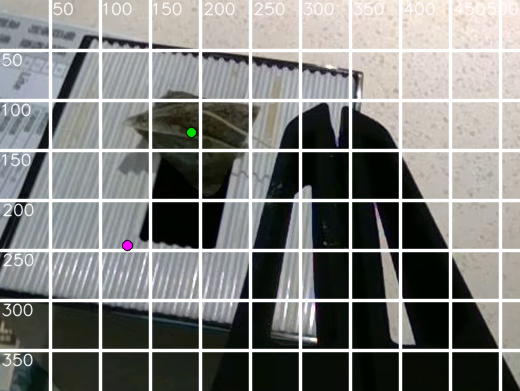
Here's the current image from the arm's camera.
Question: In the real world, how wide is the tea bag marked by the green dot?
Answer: Around 4.1 centimeters across.

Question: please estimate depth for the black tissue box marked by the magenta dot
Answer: The depth is 27.1 centimeters.

